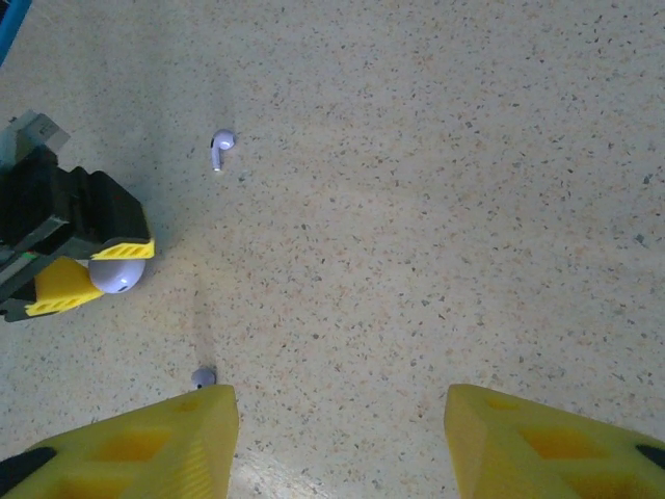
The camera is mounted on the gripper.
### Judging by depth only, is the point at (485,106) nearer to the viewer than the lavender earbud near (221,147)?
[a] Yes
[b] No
[a]

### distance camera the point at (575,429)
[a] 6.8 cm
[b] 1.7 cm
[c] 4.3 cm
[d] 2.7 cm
[a]

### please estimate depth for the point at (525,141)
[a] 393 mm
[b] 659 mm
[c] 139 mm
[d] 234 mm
[d]

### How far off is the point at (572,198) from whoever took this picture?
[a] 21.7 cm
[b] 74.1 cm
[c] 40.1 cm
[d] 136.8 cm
[a]

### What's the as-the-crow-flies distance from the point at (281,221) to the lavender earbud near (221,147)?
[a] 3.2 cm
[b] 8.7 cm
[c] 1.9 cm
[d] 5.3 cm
[b]

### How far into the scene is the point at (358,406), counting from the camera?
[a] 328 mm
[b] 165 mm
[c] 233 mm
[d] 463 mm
[c]

